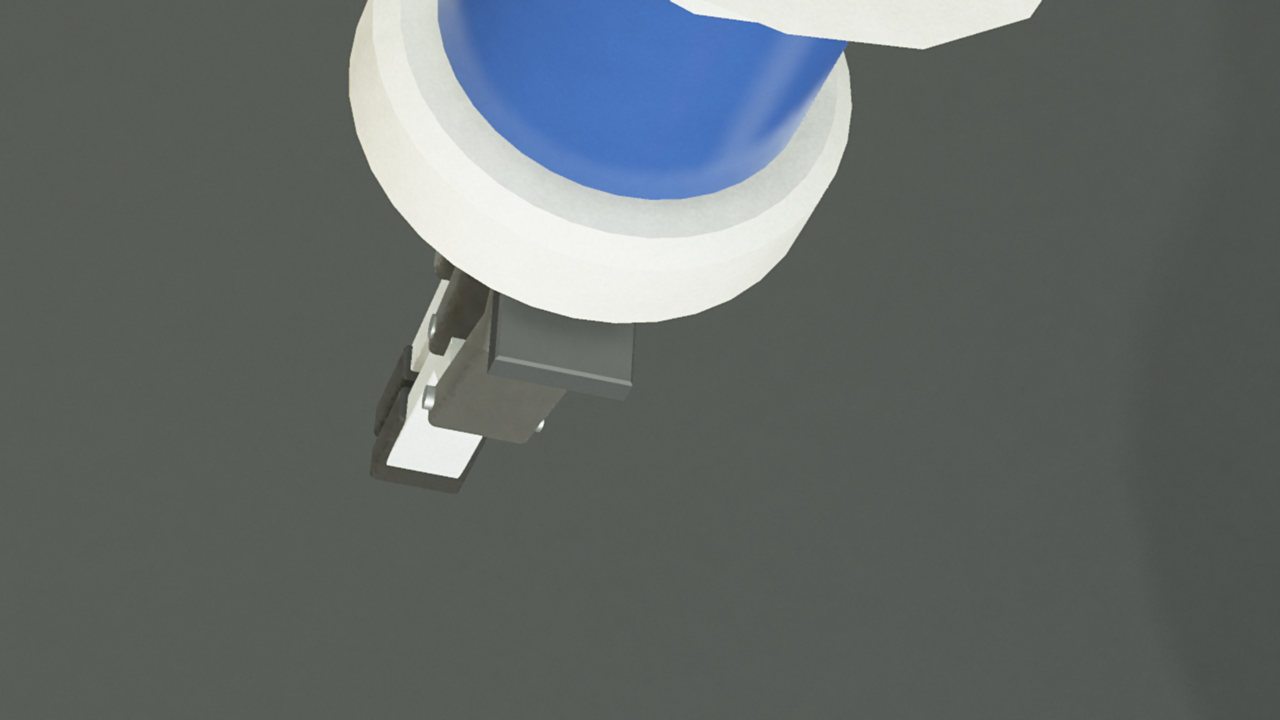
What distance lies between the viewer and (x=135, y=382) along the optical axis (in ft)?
3.873

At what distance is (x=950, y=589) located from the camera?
3.785ft

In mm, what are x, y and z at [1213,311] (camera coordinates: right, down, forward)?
(167, -14, 1197)

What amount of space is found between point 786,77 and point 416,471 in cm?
17.2

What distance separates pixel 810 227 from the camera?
1.208 m

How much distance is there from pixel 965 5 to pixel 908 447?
2.032 feet

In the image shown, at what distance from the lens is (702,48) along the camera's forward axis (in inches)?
24.50

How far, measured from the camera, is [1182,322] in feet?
3.921

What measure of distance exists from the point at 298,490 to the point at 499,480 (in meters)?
0.057

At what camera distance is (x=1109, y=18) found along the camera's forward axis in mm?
1244

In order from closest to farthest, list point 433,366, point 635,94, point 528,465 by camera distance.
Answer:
point 635,94 → point 433,366 → point 528,465

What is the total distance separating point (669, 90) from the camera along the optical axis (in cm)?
63.2

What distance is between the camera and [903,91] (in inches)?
48.46

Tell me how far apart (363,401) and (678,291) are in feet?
1.699

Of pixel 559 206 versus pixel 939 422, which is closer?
pixel 559 206

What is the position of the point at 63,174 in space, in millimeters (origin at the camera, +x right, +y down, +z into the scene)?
(-170, -55, 1213)

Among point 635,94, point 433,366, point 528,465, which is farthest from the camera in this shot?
point 528,465

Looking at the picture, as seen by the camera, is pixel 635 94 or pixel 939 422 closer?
pixel 635 94

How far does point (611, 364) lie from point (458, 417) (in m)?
0.060

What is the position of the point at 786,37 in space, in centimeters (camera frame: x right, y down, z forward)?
(2.2, -4.9, 62.4)

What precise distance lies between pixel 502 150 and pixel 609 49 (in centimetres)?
3.9

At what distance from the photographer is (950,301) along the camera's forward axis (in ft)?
3.928
